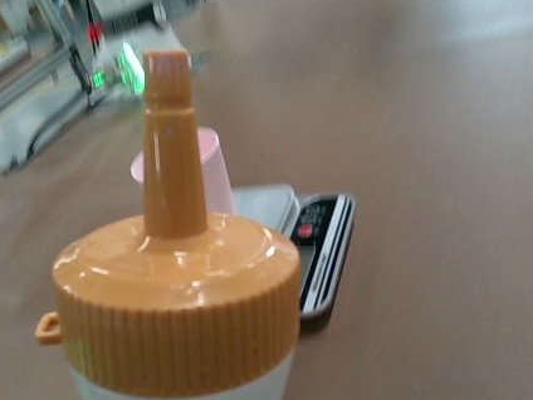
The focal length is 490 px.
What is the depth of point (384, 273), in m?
0.388
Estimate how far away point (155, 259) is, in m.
0.088
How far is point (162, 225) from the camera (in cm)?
9.4
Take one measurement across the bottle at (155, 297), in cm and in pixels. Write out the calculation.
Real size ≈ 4.7 cm
Endpoints: (53, 271), (296, 333)
Size in pixels = √((296 - 53)² + (333 - 271)²) = 251 px
